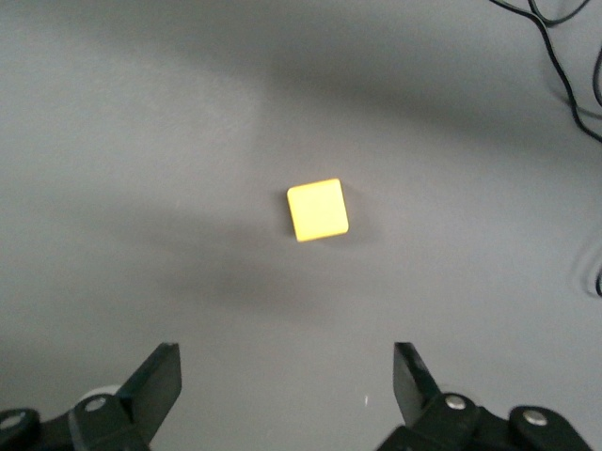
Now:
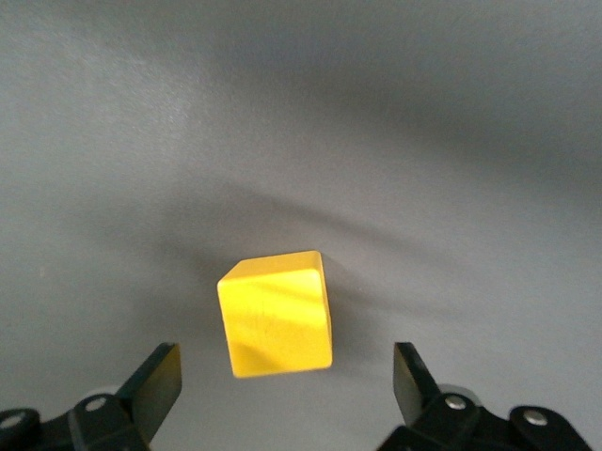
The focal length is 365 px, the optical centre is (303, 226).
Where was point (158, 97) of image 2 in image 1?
[241, 97]
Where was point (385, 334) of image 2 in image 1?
[378, 225]
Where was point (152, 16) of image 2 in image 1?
[235, 52]
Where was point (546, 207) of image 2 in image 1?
[466, 144]
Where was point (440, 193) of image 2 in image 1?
[404, 141]
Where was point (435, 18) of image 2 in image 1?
[394, 41]
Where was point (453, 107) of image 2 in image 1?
[408, 91]
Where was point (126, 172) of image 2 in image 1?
[224, 142]
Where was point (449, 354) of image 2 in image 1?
[416, 235]
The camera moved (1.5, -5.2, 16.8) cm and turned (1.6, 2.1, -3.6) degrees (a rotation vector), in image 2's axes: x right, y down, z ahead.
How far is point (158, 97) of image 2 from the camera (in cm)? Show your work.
Match in image 1: (241, 97)
Lens distortion: small
Without the rotation = (241, 97) rotated by (-1.6, -2.1, 3.6) degrees = (236, 104)
Shift in x = 236 - 158 = 78 px
Pixels from centre = 236 - 303 = -67 px
Depth = (focal length * move right - pixels from centre * move ahead) / shift = (365 * 1.5 - (-67) * 16.8) / 78 = (547.5 - (-1125.6)) / 78 = 1673.1 / 78 = 21.4 cm
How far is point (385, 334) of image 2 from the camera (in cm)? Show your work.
Match in image 1: (378, 225)
Lens distortion: small
Without the rotation = (378, 225) rotated by (-1.6, -2.1, 3.6) degrees = (364, 239)
Shift in y = 239 - 334 = -95 px
Pixels from centre = 239 - 226 = 13 px
Depth = (focal length * move down - pixels from centre * move ahead) / shift = (365 * (-5.2) - 13 * 16.8) / (-95) = (-1898 - 218.4) / (-95) = -2116.4 / (-95) = 22.3 cm
